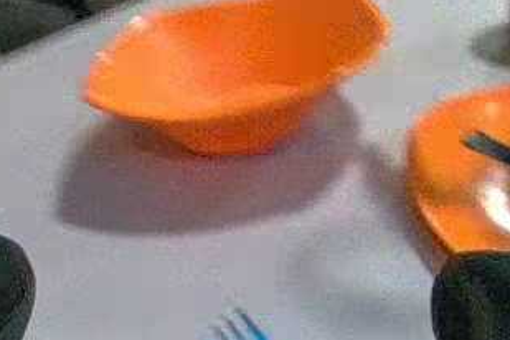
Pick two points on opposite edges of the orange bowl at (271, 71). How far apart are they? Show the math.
True size ~ 16.7 cm
Edges: (86, 98), (376, 57)
Apparent size = sqrt((376 - 86)**2 + (98 - 57)**2) = 293 px
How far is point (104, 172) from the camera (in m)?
0.438
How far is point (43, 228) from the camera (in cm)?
40.0
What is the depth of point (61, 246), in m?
0.378
